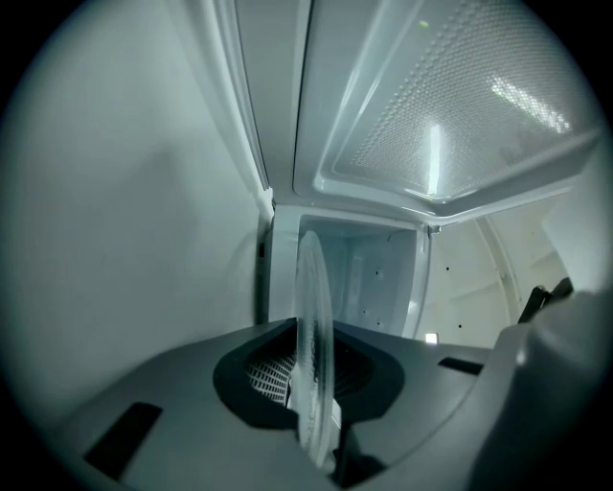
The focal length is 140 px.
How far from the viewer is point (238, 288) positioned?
112 millimetres

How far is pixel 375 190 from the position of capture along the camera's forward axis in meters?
0.119

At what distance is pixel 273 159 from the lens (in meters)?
0.080

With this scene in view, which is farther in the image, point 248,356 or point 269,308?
point 269,308

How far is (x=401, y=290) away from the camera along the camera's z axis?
198mm

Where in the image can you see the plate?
(313,316)

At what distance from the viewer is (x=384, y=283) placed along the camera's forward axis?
0.878 ft

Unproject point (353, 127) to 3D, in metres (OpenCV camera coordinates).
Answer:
(0.025, -0.063, 0.061)

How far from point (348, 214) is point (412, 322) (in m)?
0.195

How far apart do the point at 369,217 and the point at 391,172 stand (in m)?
0.075

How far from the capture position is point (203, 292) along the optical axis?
0.210ft

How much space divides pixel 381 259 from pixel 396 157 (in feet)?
0.779

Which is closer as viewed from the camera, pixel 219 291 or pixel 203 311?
pixel 203 311

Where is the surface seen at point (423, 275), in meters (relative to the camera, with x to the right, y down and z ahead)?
(0.178, 0.044, 0.180)

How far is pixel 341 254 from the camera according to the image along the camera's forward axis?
421 mm

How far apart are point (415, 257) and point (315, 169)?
0.191 metres

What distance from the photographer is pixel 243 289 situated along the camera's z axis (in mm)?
126

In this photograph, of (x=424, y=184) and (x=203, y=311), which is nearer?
(x=203, y=311)
